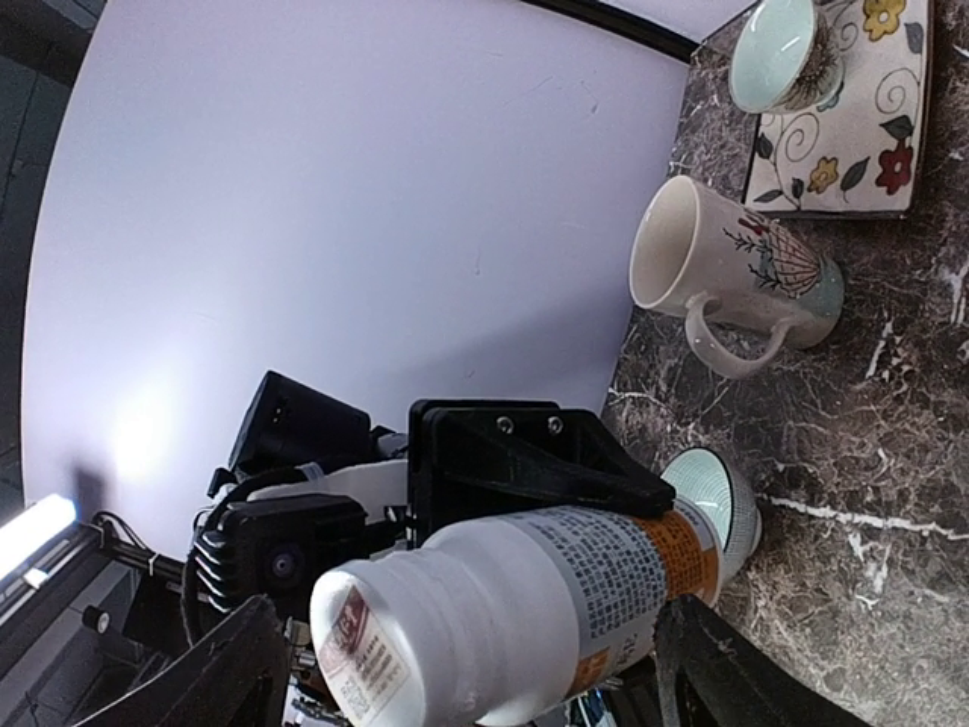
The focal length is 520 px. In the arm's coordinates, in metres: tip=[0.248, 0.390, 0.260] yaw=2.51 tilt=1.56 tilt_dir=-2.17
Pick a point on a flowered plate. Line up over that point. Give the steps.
Flowered plate: pixel (839, 158)
Spot straight below the gripper: (472, 628)
Error right in the picture ≈ 0.166 m
Error up in the picture ≈ 0.281 m
Picture right, in the arm's axes = (cos(yaw), sin(yaw)) = (cos(2.51), sin(2.51)) = (-0.807, 0.590)
Picture up, in the arm's axes = (-sin(yaw), cos(yaw)) = (-0.590, -0.807)
Move = error right × picture right + error up × picture up = 0.166 × (-0.807, 0.590) + 0.281 × (-0.590, -0.807) = (-0.300, -0.129) m
Goal = tip + move = (0.248, 0.390) + (-0.300, -0.129) = (-0.052, 0.261) m
Distance to move = √((-0.300)² + (-0.129)²) = 0.327 m
Already lined up (within 0.02 m)? 0.327 ≥ 0.02, so no
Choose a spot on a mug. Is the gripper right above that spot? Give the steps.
Mug: pixel (712, 261)
Spot straight below the gripper: (472, 628)
Error right in the picture ≈ 0.056 m
Error up in the picture ≈ 0.213 m
Picture right, in the arm's axes = (cos(yaw), sin(yaw)) = (cos(2.51), sin(2.51)) = (-0.807, 0.590)
Picture up, in the arm's axes = (-sin(yaw), cos(yaw)) = (-0.590, -0.807)
Move = error right × picture right + error up × picture up = 0.056 × (-0.807, 0.590) + 0.213 × (-0.590, -0.807) = (-0.171, -0.139) m
Goal = tip + move = (0.248, 0.390) + (-0.171, -0.139) = (0.077, 0.251) m
Distance to move = √((-0.171)² + (-0.139)²) = 0.220 m
Lined up (within 0.02 m)? 0.220 ≥ 0.02, so no
